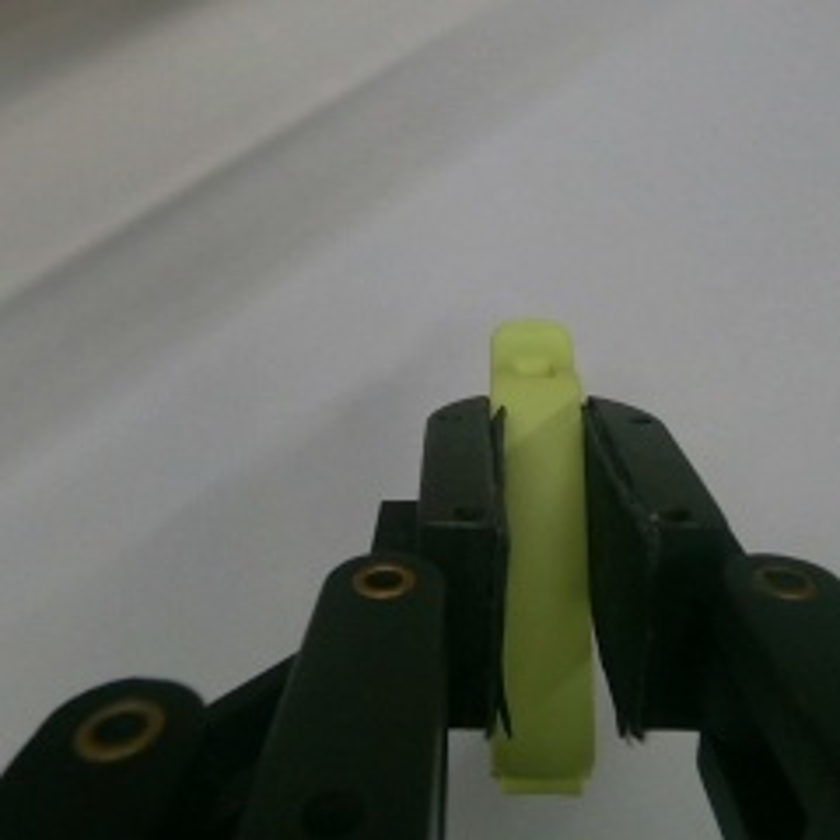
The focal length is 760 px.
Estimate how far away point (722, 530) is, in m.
0.073
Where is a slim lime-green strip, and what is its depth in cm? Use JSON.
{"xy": [544, 761], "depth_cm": 8.1}
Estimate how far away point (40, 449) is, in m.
0.146
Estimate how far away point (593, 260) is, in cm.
17.5
